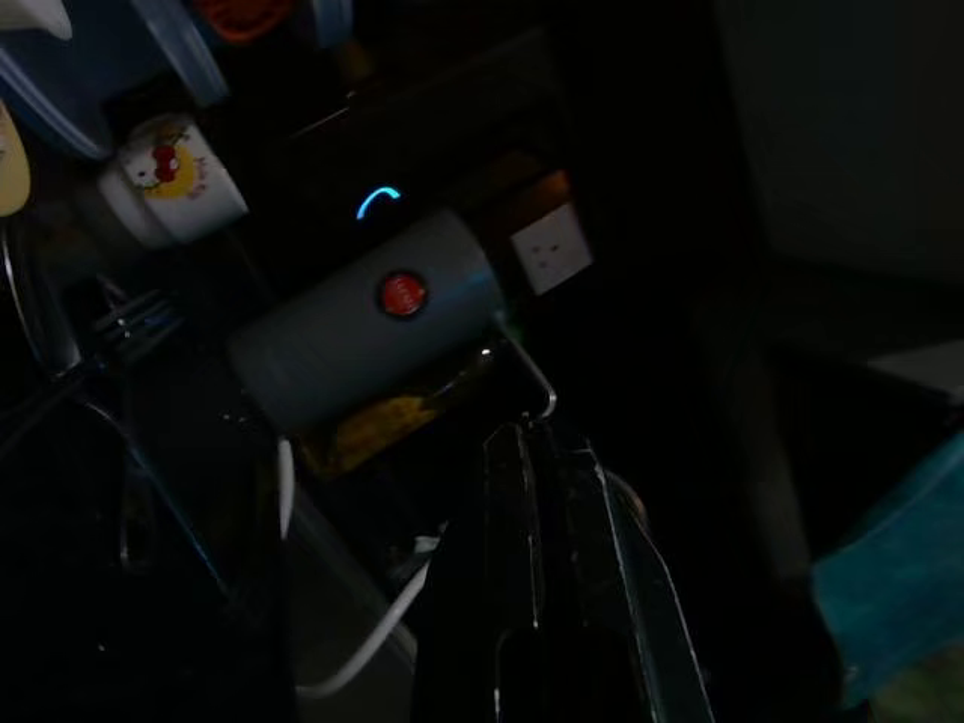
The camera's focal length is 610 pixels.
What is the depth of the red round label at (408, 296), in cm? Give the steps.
Physical span ≈ 4.3 cm
Edges: (381, 289), (424, 301)
Apparent span = √((424 - 381)² + (301 - 289)²) = 45 px
Distance from the camera = focal length × physical span / apparent span = 610 × 4.3 / 45 = 58.3 cm
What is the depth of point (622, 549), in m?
0.075
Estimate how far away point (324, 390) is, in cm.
56.0
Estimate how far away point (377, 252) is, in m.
0.596
